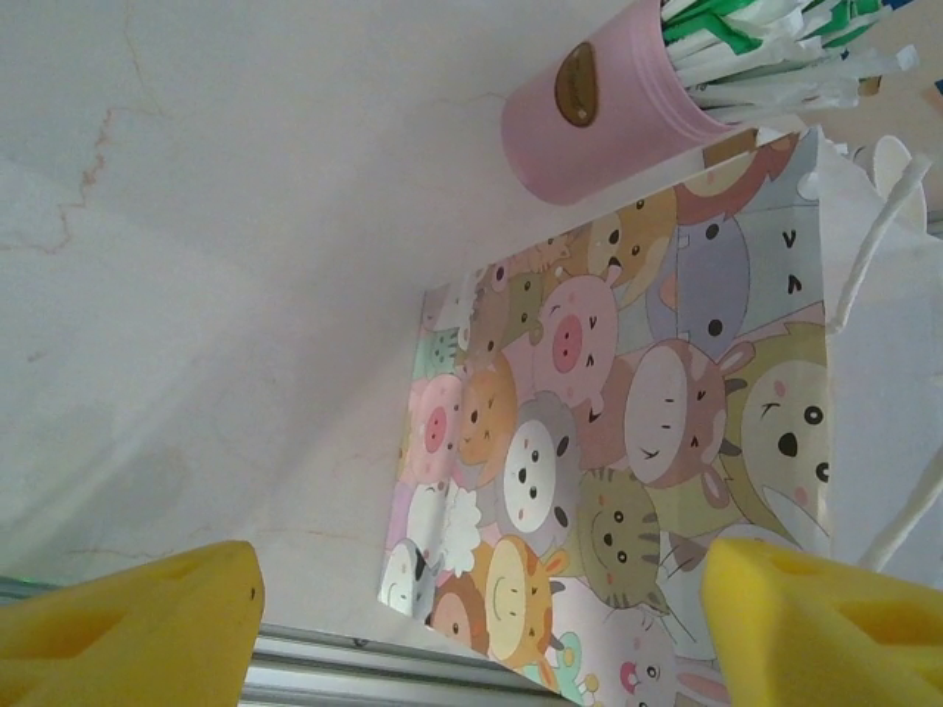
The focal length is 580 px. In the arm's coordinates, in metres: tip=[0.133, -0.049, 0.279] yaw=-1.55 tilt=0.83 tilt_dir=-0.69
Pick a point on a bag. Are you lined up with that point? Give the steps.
Bag: pixel (624, 398)
Going straight down, the gripper lands at: (196, 478)
Error right in the picture ≈ 0.118 m
Error up in the picture ≈ 0.035 m
Picture right, in the arm's axes = (cos(yaw), sin(yaw)) = (cos(-1.55), sin(-1.55)) = (0.021, -1.000)
Picture up, in the arm's axes = (-sin(yaw), cos(yaw)) = (1.000, 0.021)
Move = error right · picture right + error up · picture up = 0.118 · (0.021, -1.000) + 0.035 · (1.000, 0.021) = (0.037, -0.117) m
Goal = tip + move = (0.133, -0.049) + (0.037, -0.117) = (0.170, -0.166) m
Distance to move = √(0.037² + (-0.117)²) = 0.123 m
Lined up (within 0.02 m)? 0.123 ≥ 0.02, so no
